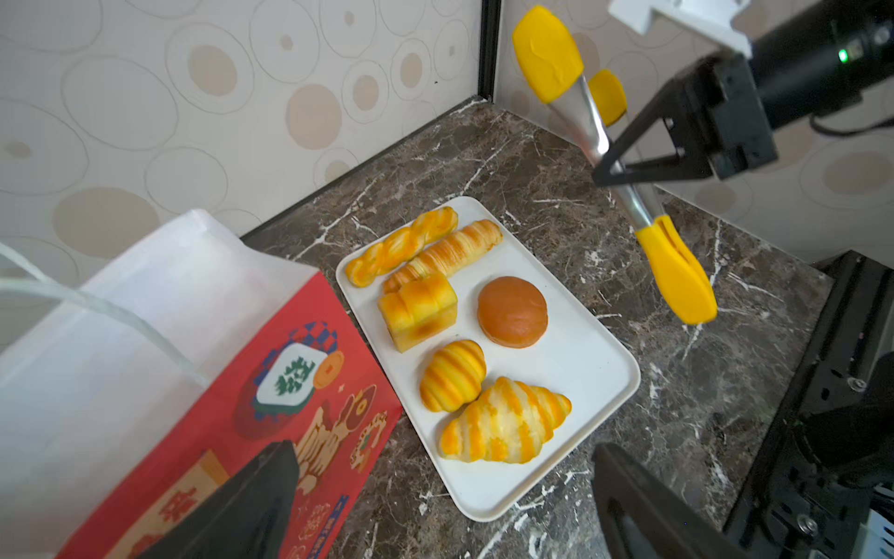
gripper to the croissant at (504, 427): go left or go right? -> right
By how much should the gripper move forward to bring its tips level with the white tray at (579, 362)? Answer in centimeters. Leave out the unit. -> 25.2
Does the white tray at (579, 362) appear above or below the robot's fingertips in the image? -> above
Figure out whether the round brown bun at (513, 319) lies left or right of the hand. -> right
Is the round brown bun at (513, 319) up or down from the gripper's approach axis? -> down
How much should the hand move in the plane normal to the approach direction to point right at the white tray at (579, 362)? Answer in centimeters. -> 17.5 right; 18.4 down
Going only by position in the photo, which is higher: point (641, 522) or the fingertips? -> the fingertips
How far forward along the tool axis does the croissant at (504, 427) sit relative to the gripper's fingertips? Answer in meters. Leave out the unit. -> 0.163
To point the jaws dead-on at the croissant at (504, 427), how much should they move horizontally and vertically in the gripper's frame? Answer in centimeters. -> 6.4 right; 19.0 down
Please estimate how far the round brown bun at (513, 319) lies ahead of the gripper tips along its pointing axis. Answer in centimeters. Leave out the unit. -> 26.6
